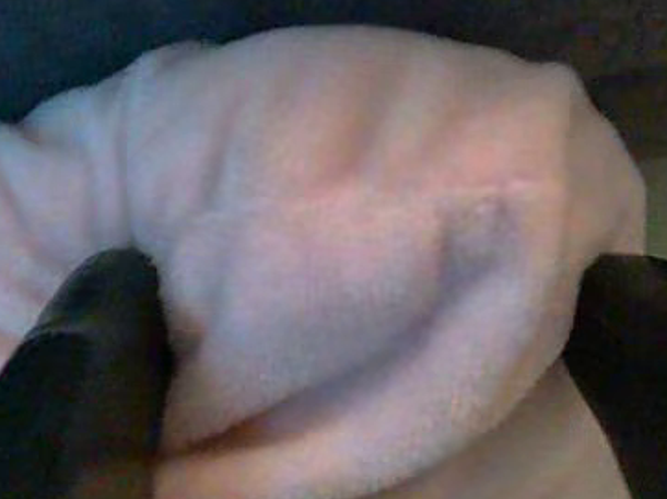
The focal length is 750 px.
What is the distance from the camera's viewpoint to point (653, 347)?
7.9cm

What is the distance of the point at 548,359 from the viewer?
0.278ft

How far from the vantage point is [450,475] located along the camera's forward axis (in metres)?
0.094

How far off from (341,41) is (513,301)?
4.1 centimetres

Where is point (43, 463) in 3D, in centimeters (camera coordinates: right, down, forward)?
(-2.4, 1.8, 5.9)

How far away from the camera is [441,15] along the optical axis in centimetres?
11.1

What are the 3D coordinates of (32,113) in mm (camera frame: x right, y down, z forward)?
(-49, -22, 119)

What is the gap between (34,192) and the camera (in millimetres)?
104

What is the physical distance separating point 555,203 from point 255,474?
45 mm

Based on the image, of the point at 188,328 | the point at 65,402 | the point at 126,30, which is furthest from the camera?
the point at 126,30

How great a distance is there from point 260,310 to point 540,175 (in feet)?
0.112

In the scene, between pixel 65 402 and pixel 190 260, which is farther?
pixel 190 260

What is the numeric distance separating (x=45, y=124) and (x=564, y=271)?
0.078 metres

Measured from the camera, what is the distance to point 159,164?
0.096m

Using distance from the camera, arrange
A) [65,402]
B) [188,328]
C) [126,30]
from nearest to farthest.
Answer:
[65,402], [188,328], [126,30]

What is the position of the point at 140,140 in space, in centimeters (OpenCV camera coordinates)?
(-2.6, -1.4, 9.9)

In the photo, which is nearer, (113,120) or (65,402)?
(65,402)

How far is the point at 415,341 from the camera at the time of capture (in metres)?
0.080

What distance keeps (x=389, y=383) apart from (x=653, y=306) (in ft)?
0.095

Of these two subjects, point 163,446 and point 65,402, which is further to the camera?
point 163,446

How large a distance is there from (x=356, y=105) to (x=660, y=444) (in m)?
0.051

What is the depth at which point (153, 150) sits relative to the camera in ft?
0.319

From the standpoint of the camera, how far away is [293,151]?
0.284ft
